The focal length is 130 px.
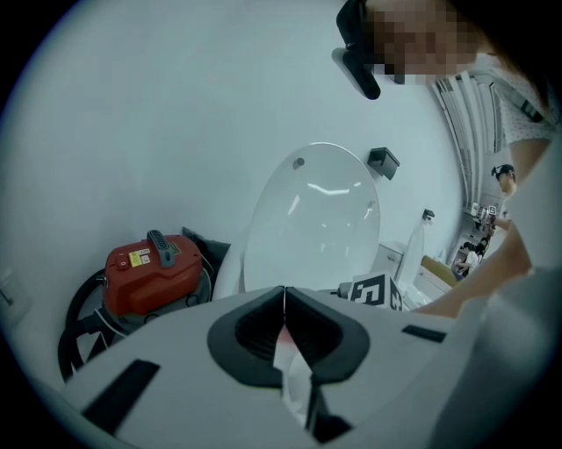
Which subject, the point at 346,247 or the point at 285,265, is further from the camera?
the point at 346,247

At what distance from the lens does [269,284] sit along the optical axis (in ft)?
0.837

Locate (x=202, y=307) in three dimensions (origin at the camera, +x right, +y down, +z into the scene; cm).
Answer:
(-5.0, 5.2, 6.6)

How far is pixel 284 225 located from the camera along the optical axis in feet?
0.833

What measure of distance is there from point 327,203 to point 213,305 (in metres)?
0.283

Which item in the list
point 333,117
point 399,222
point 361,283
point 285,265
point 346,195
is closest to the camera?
point 361,283

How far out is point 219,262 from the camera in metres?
0.464

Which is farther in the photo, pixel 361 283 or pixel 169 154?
pixel 169 154

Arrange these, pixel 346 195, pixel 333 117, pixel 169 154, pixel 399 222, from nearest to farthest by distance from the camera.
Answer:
pixel 346 195, pixel 169 154, pixel 333 117, pixel 399 222

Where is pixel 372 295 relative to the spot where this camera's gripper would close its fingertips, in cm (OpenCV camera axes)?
(11.4, 4.4, 3.8)

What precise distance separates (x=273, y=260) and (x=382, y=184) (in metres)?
0.870

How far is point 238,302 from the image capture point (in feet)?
0.254

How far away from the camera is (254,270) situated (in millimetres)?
234

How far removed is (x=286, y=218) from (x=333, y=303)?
7.52 inches

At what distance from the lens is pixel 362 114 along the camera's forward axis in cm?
54.7

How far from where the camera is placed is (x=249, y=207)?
569 millimetres

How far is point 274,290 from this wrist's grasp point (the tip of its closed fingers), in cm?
1.9

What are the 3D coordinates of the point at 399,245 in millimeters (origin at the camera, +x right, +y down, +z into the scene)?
(703, 130, 649)

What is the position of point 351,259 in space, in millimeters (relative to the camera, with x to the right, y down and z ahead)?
(190, 99, 338)

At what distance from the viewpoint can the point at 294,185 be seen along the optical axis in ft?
0.824

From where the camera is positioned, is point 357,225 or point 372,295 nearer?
point 372,295

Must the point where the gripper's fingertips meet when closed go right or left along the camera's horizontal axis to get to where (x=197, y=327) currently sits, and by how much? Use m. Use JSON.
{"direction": "left", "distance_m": 0.050}

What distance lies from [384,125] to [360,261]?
34.25 inches

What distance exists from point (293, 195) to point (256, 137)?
404 mm

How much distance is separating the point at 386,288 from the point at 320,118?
0.692 meters

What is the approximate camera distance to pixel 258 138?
492 mm

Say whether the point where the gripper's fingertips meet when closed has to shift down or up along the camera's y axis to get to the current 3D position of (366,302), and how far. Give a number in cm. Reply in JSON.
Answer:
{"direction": "down", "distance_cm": 5.2}
